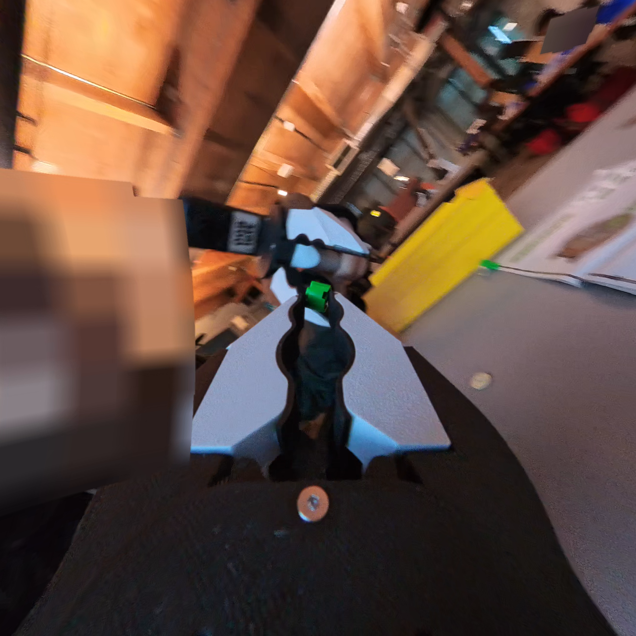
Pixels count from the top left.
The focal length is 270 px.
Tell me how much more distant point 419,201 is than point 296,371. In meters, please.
1.431 meters
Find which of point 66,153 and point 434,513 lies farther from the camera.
point 66,153
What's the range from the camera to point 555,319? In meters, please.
0.231 meters
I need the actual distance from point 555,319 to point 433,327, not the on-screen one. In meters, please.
0.191 meters
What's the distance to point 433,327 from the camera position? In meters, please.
0.420 meters
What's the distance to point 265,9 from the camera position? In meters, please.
2.661 meters
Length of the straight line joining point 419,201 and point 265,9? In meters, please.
2.696 meters
